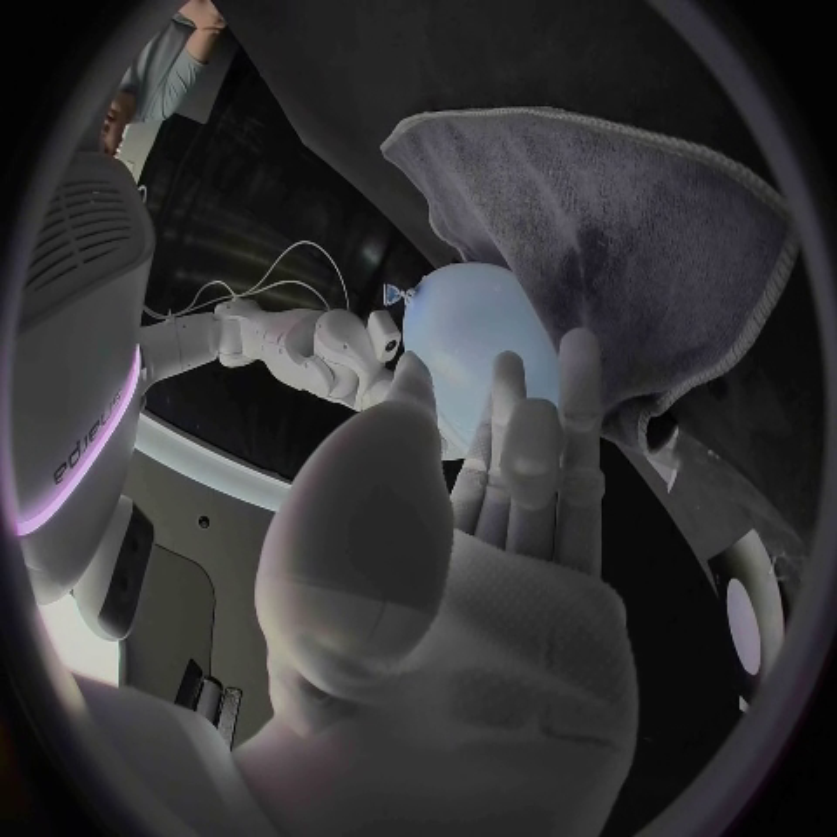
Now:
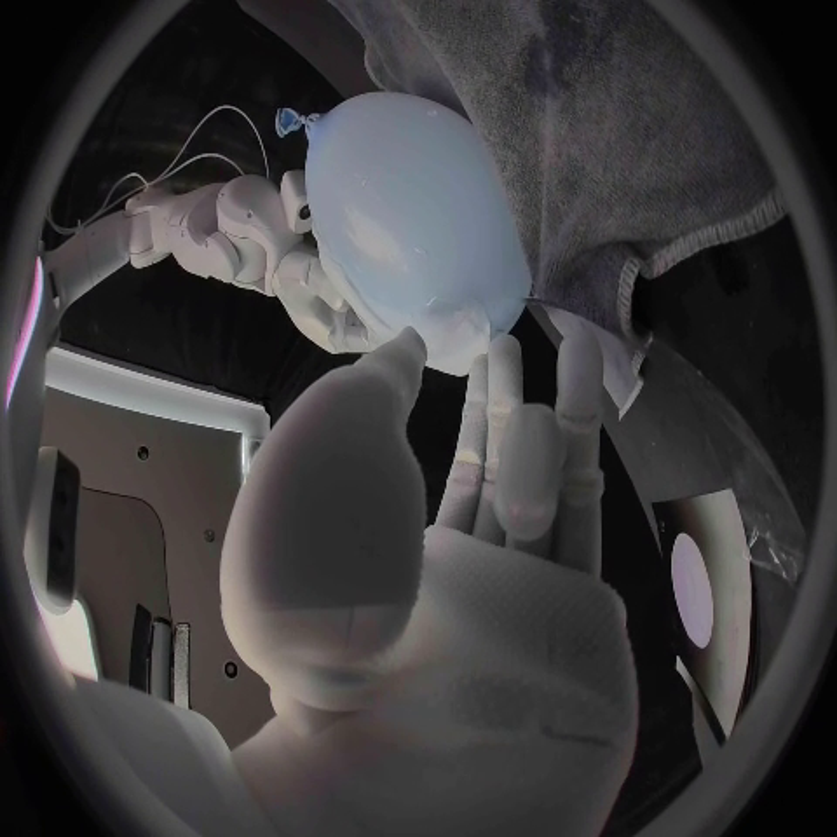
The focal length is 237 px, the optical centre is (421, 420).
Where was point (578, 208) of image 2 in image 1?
[609, 373]
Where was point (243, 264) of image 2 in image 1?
[336, 383]
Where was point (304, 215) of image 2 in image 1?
[389, 348]
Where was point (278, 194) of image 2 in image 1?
[365, 328]
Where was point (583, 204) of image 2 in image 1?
[612, 371]
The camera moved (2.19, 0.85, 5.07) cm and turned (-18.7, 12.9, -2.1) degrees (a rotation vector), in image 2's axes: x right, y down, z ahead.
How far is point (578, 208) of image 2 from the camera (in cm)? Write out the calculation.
Same point in image 1: (609, 373)
Lens distortion: too large to triangulate
Estimated depth ≈ 5.9 cm
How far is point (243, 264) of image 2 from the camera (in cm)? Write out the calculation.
Same point in image 1: (336, 383)
Lens distortion: too large to triangulate
Estimated depth ≈ 21.2 cm
